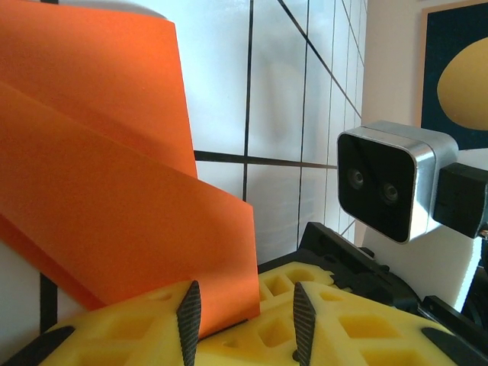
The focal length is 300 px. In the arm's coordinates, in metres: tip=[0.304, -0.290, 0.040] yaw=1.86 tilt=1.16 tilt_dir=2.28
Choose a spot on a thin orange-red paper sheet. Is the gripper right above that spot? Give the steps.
Thin orange-red paper sheet: pixel (107, 209)
Where the gripper would land: (209, 286)
Offset right in the image ~ -0.029 m
Offset up in the image ~ 0.028 m
Image right, in the arm's axes = (cos(yaw), sin(yaw)) = (cos(1.86), sin(1.86)) = (-0.285, 0.958)
Image up, in the arm's axes = (-sin(yaw), cos(yaw)) = (-0.958, -0.285)
Move = offset right * image right + offset up * image up = -0.029 * (-0.285, 0.958) + 0.028 * (-0.958, -0.285) = (-0.019, -0.036) m
Goal = tip + move = (0.304, -0.290) + (-0.019, -0.036) = (0.285, -0.326) m
Length of the move = sqrt((-0.019)**2 + (-0.036)**2) = 0.041 m
Lined up (within 0.02 m)? 0.041 >= 0.02, so no
